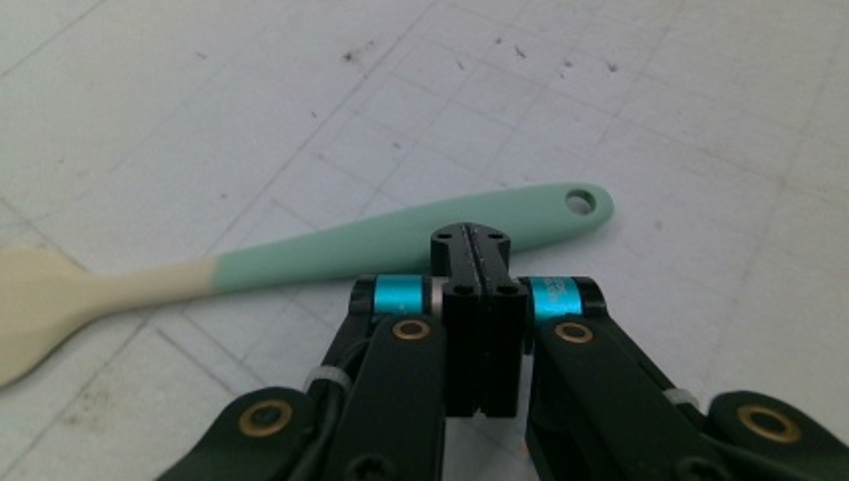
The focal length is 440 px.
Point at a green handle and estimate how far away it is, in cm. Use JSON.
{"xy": [379, 245], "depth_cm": 10.4}
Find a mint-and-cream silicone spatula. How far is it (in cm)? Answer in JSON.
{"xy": [57, 295], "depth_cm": 12.3}
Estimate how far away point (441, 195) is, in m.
0.13
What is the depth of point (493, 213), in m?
0.10
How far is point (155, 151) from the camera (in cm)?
14.4
